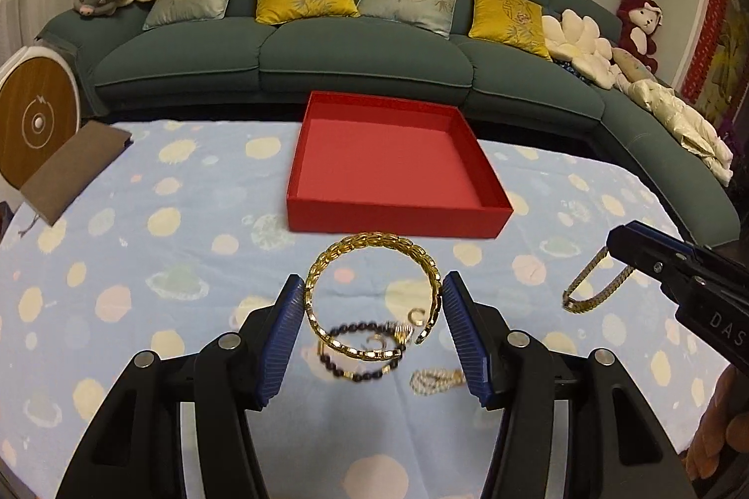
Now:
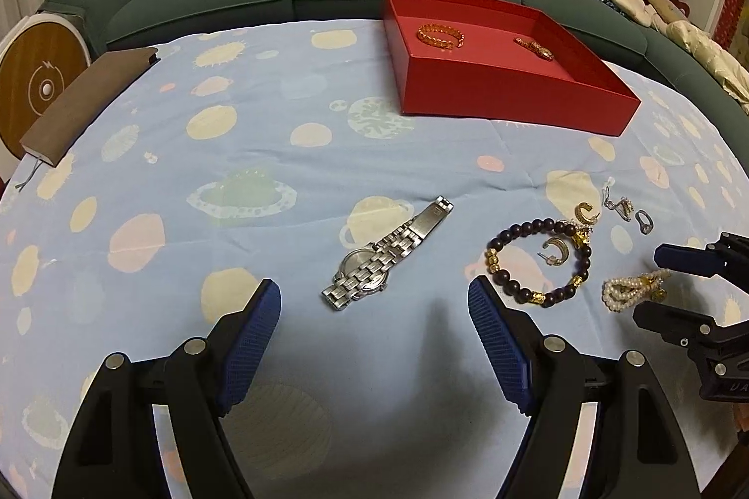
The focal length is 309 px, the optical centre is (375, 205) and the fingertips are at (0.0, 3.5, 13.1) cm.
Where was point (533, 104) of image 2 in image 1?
[403, 222]
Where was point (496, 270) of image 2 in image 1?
[322, 353]
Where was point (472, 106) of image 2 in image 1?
[346, 226]
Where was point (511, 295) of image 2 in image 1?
[330, 371]
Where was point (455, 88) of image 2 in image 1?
[324, 217]
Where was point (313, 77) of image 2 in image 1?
[238, 189]
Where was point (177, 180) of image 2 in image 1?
[139, 265]
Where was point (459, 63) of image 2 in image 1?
[325, 202]
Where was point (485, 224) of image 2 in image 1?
[322, 322]
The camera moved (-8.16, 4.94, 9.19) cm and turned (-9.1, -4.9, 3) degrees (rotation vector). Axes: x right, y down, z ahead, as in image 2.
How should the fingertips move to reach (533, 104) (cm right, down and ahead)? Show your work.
In image 1: (403, 222)
Lens distortion: too large to triangulate
Depth by eye ≈ 21.6 cm
Right of the camera ≈ 12.7 cm
Down from the camera ≈ -8.1 cm
Offset = (right, down, depth) - fingertips = (12.7, -8.1, 21.6) - (0.0, 3.5, 13.1) = (12.7, -11.6, 8.5) cm
Between the fingers? no
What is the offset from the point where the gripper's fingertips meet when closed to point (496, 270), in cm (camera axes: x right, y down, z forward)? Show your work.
In image 1: (322, 353)
Lens distortion: too large to triangulate
Depth by eye ≈ 15.0 cm
Right of the camera ≈ 6.3 cm
Down from the camera ≈ 3.4 cm
Offset = (right, down, depth) - fingertips = (6.3, 3.4, 15.0) - (0.0, 3.5, 13.1) = (6.3, -0.1, 1.9) cm
Between the fingers? no
